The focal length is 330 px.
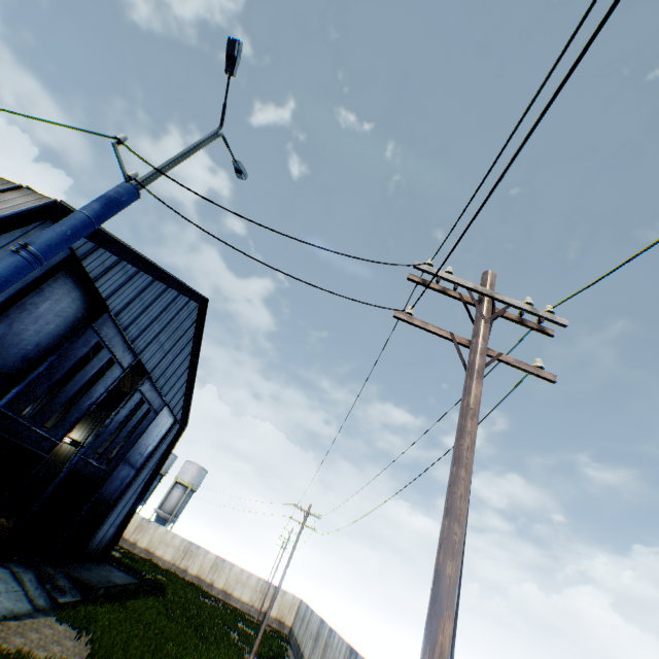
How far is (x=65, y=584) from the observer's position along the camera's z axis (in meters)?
17.7

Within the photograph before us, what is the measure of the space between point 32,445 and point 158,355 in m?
7.93

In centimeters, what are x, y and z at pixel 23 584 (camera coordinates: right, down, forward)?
(-1395, 1161, 1501)

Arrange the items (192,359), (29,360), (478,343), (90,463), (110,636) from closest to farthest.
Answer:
(478,343) → (29,360) → (110,636) → (90,463) → (192,359)

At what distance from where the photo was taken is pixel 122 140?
12.0ft

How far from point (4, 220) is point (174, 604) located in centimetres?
2996

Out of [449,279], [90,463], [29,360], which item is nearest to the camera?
[449,279]

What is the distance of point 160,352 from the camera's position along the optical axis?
70.9 feet

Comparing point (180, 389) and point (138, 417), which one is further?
point (180, 389)

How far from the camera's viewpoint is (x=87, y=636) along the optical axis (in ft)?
47.3

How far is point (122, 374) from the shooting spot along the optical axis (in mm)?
18578

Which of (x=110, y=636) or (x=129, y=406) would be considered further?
(x=129, y=406)

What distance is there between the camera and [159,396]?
2345cm

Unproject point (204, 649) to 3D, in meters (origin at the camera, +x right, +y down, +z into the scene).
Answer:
(-7.18, 18.36, 18.92)

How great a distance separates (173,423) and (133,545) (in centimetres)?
2673

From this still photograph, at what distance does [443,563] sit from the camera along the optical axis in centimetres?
290

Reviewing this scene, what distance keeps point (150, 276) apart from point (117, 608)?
18.9 meters

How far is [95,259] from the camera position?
14.1 metres

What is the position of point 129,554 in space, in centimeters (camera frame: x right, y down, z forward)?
(-2222, 2497, 3656)

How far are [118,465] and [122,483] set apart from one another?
2760 mm

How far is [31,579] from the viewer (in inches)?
622

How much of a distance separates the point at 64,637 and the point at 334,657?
45.8ft

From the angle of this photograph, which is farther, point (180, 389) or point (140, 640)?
point (180, 389)
